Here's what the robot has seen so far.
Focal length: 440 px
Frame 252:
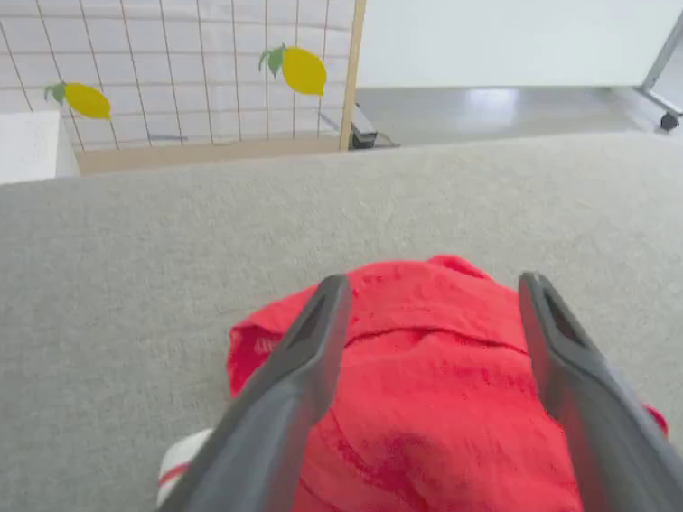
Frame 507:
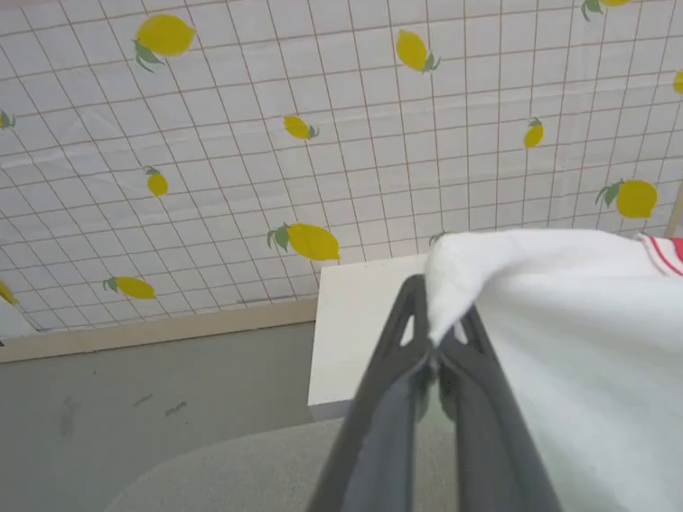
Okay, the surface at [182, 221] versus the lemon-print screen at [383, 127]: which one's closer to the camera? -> The lemon-print screen at [383, 127]
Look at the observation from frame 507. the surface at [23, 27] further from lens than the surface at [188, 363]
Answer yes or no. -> No
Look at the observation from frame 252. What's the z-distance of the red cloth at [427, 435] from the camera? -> 12.8 cm
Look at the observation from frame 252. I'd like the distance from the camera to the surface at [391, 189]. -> 33.5 cm
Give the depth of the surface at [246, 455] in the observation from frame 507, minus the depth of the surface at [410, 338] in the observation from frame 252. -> 20.6 cm
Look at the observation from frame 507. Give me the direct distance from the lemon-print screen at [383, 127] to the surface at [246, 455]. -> 48.5 cm
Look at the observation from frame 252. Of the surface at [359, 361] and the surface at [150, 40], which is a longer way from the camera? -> The surface at [150, 40]
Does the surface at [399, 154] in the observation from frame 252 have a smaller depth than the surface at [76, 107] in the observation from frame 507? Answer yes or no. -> Yes
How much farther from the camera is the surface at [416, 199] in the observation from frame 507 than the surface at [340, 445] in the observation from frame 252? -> 61.4 cm
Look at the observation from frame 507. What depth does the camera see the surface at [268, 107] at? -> 65.9 cm
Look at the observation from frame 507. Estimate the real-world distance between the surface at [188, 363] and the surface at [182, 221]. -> 31.1 cm
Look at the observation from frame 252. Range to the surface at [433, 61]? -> 108.9 cm
